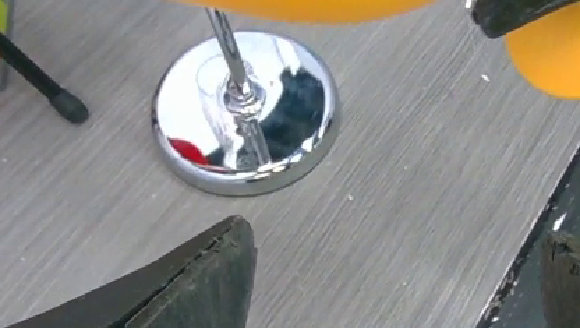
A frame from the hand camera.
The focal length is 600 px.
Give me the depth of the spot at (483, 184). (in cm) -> 45.1
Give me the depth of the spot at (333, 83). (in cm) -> 49.7
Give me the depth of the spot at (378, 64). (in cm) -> 51.5
